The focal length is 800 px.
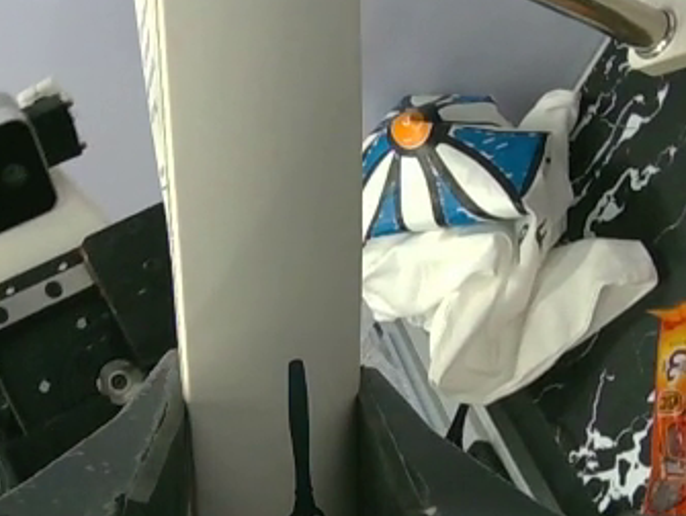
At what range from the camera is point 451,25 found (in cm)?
64.9

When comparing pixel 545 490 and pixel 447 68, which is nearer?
pixel 545 490

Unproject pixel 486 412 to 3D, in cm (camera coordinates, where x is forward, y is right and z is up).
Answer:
(65.0, 11.4, -12.4)

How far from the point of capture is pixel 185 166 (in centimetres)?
11.1

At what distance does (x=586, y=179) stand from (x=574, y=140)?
3.9cm

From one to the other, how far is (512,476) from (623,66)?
315mm

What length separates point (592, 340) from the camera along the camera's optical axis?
570 mm

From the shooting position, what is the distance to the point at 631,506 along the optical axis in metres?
0.510

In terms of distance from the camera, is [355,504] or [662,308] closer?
[355,504]

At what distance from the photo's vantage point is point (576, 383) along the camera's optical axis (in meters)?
0.575

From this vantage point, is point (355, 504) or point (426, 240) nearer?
point (355, 504)

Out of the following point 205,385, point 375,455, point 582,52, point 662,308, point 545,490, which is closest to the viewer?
point 375,455

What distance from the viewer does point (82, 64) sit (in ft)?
1.954

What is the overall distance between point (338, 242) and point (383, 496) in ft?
0.135

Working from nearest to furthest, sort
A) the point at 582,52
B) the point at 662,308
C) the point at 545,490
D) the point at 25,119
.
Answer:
the point at 25,119 → the point at 662,308 → the point at 545,490 → the point at 582,52

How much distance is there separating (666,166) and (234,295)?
0.494 metres

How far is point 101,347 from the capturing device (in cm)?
24.7

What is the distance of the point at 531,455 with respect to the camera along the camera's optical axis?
1.967ft

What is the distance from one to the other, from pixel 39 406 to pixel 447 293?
40.6 centimetres

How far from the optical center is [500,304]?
1.914 feet

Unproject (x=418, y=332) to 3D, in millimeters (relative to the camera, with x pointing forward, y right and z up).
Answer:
(759, 70, -70)

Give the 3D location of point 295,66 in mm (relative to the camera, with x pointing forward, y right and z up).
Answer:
(113, -7, 27)

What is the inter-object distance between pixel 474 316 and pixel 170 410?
49.4cm
